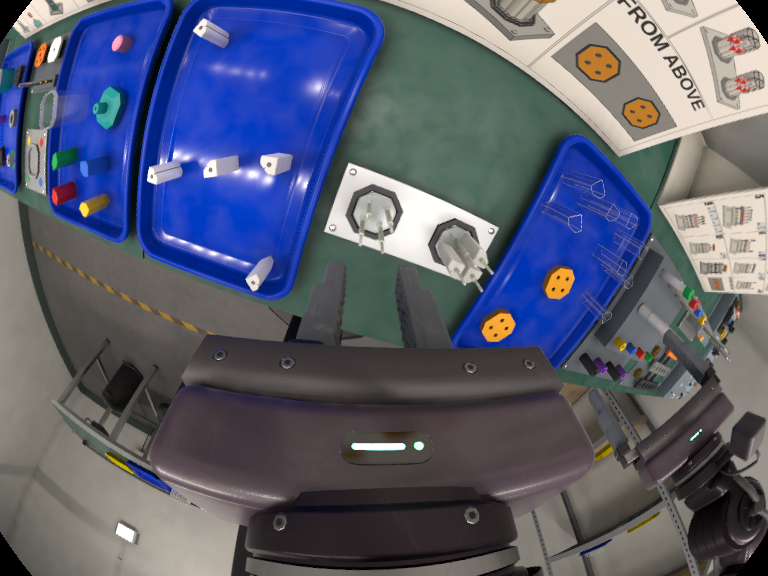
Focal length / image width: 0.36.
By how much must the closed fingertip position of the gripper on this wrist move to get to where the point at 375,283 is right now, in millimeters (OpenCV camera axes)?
(-1, 2, 130)

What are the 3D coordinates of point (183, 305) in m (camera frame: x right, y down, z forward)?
(-1.099, 0.096, 1.223)

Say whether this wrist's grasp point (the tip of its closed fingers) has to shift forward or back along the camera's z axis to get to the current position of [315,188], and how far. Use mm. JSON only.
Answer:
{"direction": "forward", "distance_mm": 56}

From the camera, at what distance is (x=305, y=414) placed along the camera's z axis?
5.5 centimetres

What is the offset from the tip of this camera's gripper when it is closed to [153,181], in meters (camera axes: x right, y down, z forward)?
(-0.205, -0.092, 0.013)

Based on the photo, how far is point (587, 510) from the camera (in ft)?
3.679

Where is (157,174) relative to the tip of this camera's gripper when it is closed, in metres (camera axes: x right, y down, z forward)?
(-0.200, -0.098, 0.012)

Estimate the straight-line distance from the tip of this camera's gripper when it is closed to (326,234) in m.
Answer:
0.121

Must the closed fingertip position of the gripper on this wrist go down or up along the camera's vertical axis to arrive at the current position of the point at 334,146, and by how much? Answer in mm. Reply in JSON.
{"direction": "up", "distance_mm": 110}

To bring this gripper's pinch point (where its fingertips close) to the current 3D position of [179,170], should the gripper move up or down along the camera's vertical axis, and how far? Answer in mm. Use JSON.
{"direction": "up", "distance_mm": 113}

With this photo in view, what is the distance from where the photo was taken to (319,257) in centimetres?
27.5

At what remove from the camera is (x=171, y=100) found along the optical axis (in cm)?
17.2

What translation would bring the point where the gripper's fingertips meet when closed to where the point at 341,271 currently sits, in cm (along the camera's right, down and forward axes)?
(-1.5, -0.2, -1.9)

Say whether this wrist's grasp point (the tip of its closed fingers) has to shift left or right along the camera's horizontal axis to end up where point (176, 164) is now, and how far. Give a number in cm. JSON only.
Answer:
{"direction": "left", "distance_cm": 20.4}

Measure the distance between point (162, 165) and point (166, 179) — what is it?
1.5 centimetres

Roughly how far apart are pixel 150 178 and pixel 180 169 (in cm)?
4.1

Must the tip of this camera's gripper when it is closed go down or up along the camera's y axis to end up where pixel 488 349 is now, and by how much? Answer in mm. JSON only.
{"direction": "down", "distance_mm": 26}

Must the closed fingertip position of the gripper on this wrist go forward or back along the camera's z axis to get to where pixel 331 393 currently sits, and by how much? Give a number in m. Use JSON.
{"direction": "back", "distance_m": 0.102}

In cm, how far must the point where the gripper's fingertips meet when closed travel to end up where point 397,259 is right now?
12.1
